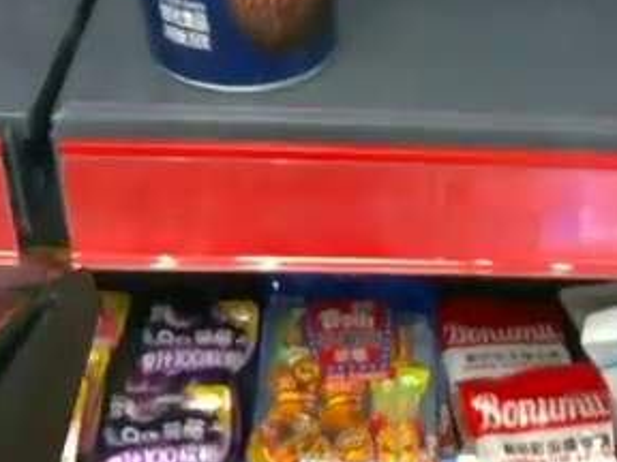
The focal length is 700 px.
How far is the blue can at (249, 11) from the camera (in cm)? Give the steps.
Real span ≈ 5.9 cm
Endpoints: (144, 11), (335, 11)
Span in the image = 335 - 144 = 191 px
Depth = focal length * real span / span in the image = 700 * 5.9 / 191 = 21.6 cm
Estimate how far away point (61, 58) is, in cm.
23.7
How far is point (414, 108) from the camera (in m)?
0.216
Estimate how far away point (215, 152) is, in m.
0.209
